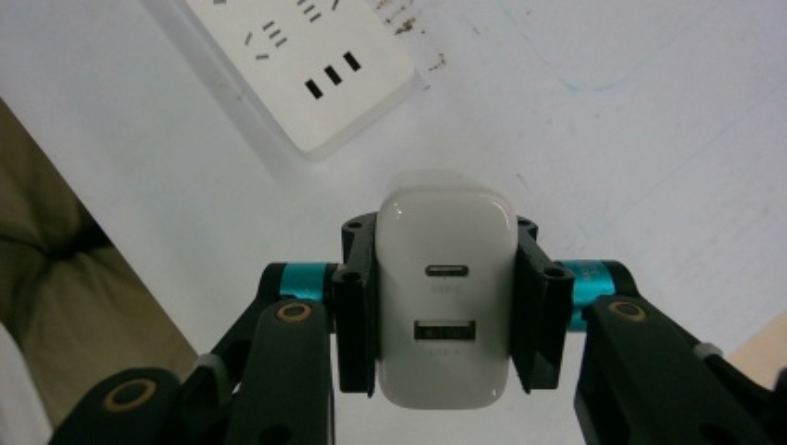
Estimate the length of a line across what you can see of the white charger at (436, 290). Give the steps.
Actual size ≈ 2.9 cm
Opposite edges: (379, 290), (511, 290)
Size in pixels = 511 − 379 = 132 px
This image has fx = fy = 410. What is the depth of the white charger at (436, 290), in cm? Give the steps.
Depth = focal length × actual size ÷ size in pixels = 410 × 2.9 ÷ 132 = 9.0 cm
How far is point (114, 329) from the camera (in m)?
0.360
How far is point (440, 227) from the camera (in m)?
0.086
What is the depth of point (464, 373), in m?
0.094
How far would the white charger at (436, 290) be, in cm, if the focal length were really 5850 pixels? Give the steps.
Depth = focal length × actual size ÷ size in pixels = 5850 × 2.9 ÷ 132 = 128.5 cm
